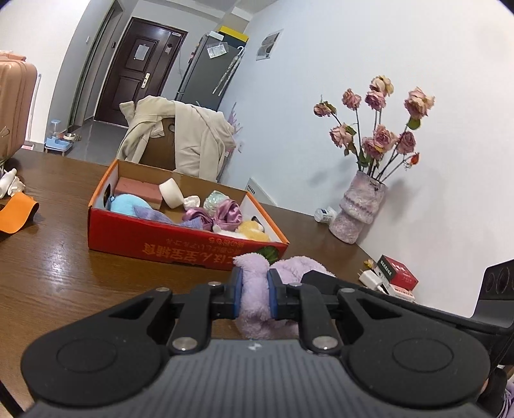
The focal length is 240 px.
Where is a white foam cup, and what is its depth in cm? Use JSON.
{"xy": [170, 193], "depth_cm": 46.2}
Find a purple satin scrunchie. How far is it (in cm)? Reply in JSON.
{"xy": [222, 214], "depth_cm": 46.5}
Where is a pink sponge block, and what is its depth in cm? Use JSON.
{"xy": [138, 188], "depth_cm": 43.5}
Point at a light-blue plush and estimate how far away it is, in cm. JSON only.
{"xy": [128, 204], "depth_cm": 36.2}
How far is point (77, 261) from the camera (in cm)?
25.2
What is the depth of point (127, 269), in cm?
28.9
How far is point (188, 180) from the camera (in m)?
0.514
